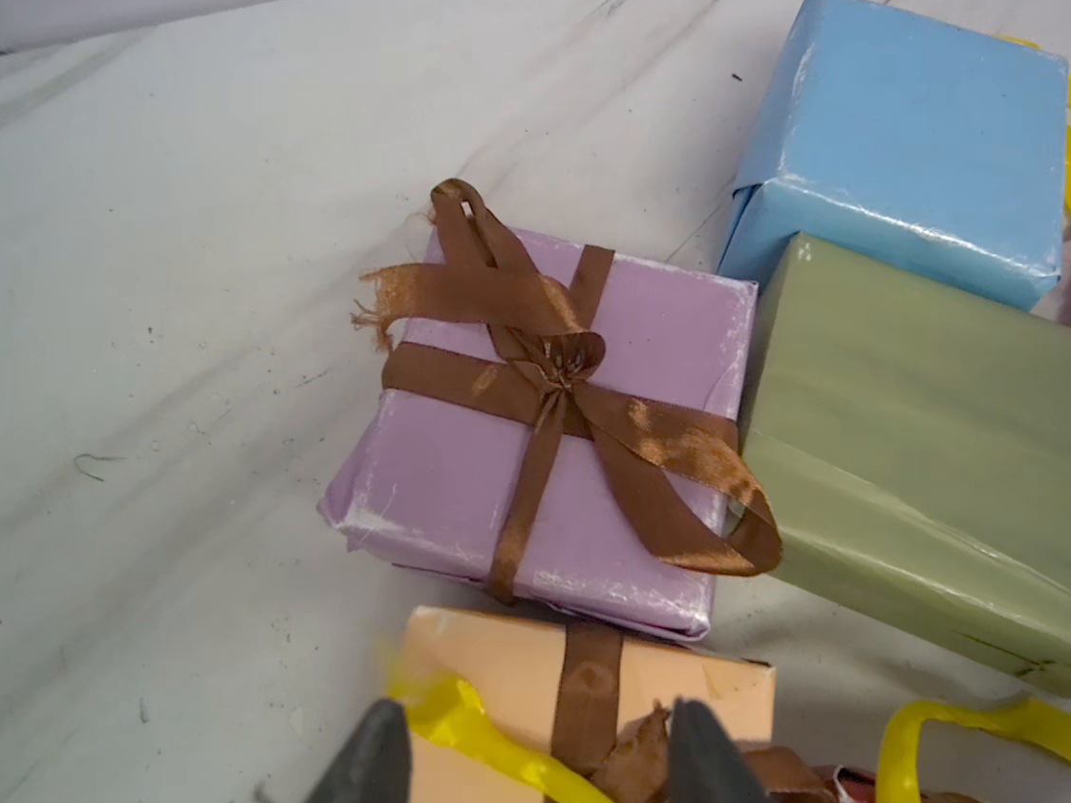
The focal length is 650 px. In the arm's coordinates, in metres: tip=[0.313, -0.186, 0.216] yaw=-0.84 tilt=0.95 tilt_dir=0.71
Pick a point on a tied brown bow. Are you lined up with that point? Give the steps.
Tied brown bow: at (551, 375)
Where the gripper would land if it went straight down: (536, 734)
Offset right in the picture ≈ 0.005 m
Offset up in the picture ≈ 0.111 m
Picture right, in the arm's axes = (cos(yaw), sin(yaw)) = (cos(-0.84), sin(-0.84)) = (0.667, -0.745)
Picture up, in the arm's axes = (-sin(yaw), cos(yaw)) = (0.745, 0.667)
Move = offset right × picture right + offset up × picture up = 0.005 × (0.667, -0.745) + 0.111 × (0.745, 0.667) = (0.086, 0.070) m
Target = tip + move = (0.313, -0.186) + (0.086, 0.070) = (0.399, -0.116) m
Distance to move = √(0.086² + 0.070²) = 0.111 m
Lined up (within 0.02 m)? 0.111 ≥ 0.02, so no
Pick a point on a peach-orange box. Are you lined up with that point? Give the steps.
Peach-orange box: at (491, 799)
Where the gripper would land if it went straight down: (536, 734)
Offset right in the picture ≈ -0.014 m
Offset up in the picture ≈ -0.017 m
Picture right, in the arm's axes = (cos(yaw), sin(yaw)) = (cos(-0.84), sin(-0.84)) = (0.667, -0.745)
Picture up, in the arm's axes = (-sin(yaw), cos(yaw)) = (0.745, 0.667)
Move = offset right × picture right + offset up × picture up = -0.014 × (0.667, -0.745) + (-0.017) × (0.745, 0.667) = (-0.022, -0.001) m
Target = tip + move = (0.313, -0.186) + (-0.022, -0.001) = (0.291, -0.187) m
Distance to move = √((-0.022)² + (-0.001)²) = 0.022 m
Lined up (within 0.02 m)? 0.022 ≥ 0.02, so no
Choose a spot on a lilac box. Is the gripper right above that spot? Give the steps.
Lilac box: at (461, 462)
Where the gripper would land if it went straight down: (536, 734)
Offset right in the picture ≈ -0.028 m
Offset up in the picture ≈ 0.081 m
Picture right, in the arm's axes = (cos(yaw), sin(yaw)) = (cos(-0.84), sin(-0.84)) = (0.667, -0.745)
Picture up, in the arm's axes = (-sin(yaw), cos(yaw)) = (0.745, 0.667)
Move = offset right × picture right + offset up × picture up = -0.028 × (0.667, -0.745) + 0.081 × (0.745, 0.667) = (0.042, 0.075) m
Target = tip + move = (0.313, -0.186) + (0.042, 0.075) = (0.355, -0.111) m
Distance to move = √(0.042² + 0.075²) = 0.086 m
Lined up (within 0.02 m)? 0.086 ≥ 0.02, so no
